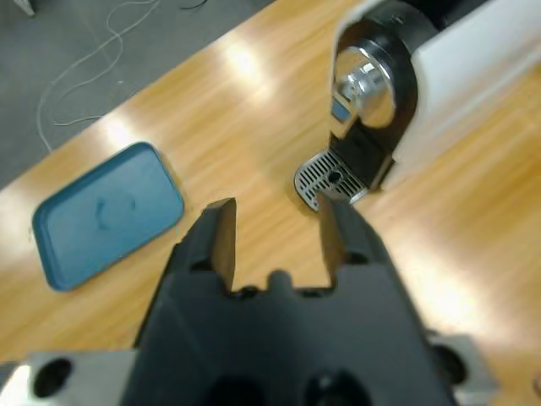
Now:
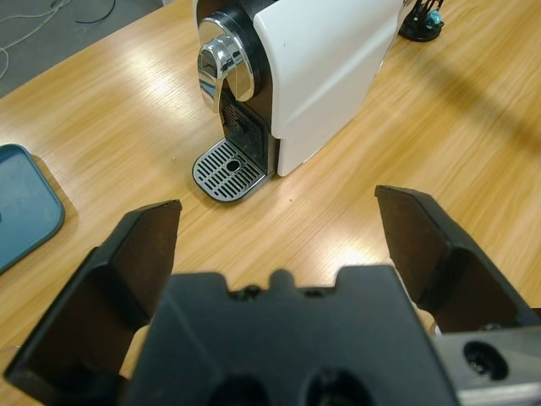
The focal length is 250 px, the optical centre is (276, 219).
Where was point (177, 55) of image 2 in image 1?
[285, 55]
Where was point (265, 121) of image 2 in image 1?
[389, 145]
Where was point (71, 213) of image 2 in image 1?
[189, 207]
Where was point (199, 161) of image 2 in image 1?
[301, 170]
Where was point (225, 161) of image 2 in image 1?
[326, 171]
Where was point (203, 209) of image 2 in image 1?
[299, 216]
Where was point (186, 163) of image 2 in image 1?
[287, 170]
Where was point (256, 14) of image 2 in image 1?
[418, 50]
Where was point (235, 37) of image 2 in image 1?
[382, 68]
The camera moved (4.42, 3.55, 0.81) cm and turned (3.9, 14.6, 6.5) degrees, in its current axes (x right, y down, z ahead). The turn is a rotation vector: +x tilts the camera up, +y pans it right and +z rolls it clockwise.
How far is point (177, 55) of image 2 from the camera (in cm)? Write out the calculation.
Match in image 1: (285, 55)
Lens distortion: small
With the camera's turn undone = (285, 55) rotated by (-3.9, -14.6, -6.5) degrees = (204, 77)
Parallax in x = 204 - 177 = 27 px
Pixels from centre = 204 - 276 = -72 px
Depth = (focal length * move right - pixels from centre * move ahead) / parallax = (250 * 4.42 - (-72) * 0.81) / 27 = (1105 - (-58.32)) / 27 = 1163.32 / 27 = 43.1 cm
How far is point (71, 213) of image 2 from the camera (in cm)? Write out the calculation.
Match in image 1: (189, 207)
Lens distortion: small
With the camera's turn undone = (189, 207) rotated by (-3.9, -14.6, -6.5) degrees = (109, 239)
Parallax in x = 109 - 71 = 38 px
Pixels from centre = 109 - 276 = -167 px
Depth = (focal length * move right - pixels from centre * move ahead) / parallax = (250 * 4.42 - (-167) * 0.81) / 38 = (1105 - (-135.27)) / 38 = 1240.27 / 38 = 32.6 cm
